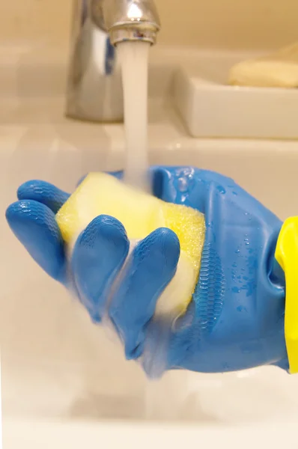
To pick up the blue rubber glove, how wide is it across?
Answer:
12.2 centimeters
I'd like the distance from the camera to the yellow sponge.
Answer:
45.0 centimeters
